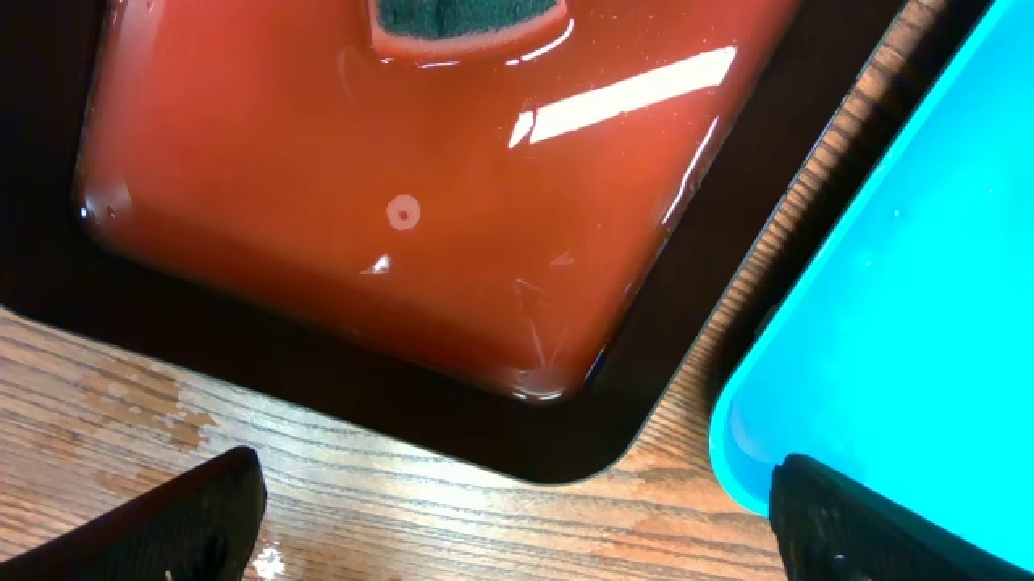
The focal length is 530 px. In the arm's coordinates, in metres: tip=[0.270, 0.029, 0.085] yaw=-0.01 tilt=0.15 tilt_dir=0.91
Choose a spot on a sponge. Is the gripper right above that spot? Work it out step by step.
Sponge: at (422, 29)
Where the gripper would land: (494, 304)
Offset right in the image ≈ -0.020 m
Offset up in the image ≈ 0.084 m
Image right, in the arm's axes = (cos(yaw), sin(yaw)) = (cos(-0.01), sin(-0.01)) = (1.000, -0.010)
Image up, in the arm's axes = (-sin(yaw), cos(yaw)) = (0.010, 1.000)
Move = offset right × image right + offset up × image up = -0.020 × (1.000, -0.010) + 0.084 × (0.010, 1.000) = (-0.019, 0.084) m
New position = tip + move = (0.270, 0.029) + (-0.019, 0.084) = (0.251, 0.113) m
Length of the move = √((-0.019)² + 0.084²) = 0.086 m
Lined up (within 0.02 m)? 0.086 ≥ 0.02, so no
